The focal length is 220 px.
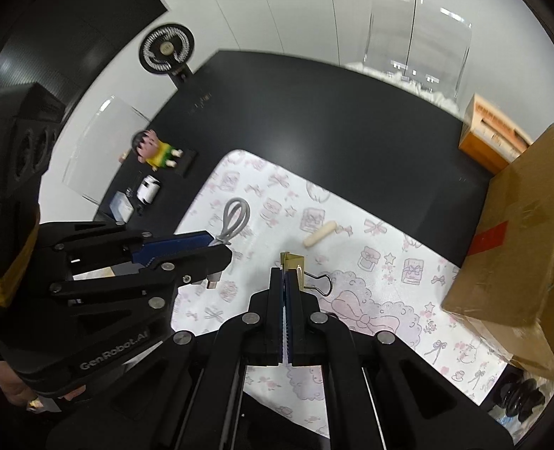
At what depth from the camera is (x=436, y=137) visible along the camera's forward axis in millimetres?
329

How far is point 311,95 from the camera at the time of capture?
1.390 feet

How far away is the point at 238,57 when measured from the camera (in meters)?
0.537

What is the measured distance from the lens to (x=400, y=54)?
0.740 m

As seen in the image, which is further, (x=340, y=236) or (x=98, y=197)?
(x=98, y=197)

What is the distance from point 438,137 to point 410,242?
0.234m

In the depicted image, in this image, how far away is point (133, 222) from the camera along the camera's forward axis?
0.476 meters

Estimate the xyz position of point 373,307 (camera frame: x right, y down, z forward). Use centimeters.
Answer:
(15.2, 13.1, 30.3)

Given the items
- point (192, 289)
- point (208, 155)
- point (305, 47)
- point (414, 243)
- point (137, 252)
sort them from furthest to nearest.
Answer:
1. point (305, 47)
2. point (208, 155)
3. point (192, 289)
4. point (414, 243)
5. point (137, 252)

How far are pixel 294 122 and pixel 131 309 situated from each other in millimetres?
437

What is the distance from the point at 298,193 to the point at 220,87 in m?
0.406

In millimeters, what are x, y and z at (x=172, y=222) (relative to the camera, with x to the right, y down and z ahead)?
(-227, -5, 437)

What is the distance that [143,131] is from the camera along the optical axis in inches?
15.72

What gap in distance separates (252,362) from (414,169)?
398mm

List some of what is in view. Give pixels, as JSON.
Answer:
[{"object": "gold binder clip", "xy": [298, 266]}, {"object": "large cardboard box", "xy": [509, 249]}]

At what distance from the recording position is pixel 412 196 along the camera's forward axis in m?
0.323

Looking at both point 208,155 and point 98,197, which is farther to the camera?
point 98,197

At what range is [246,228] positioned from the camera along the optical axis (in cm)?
38.7
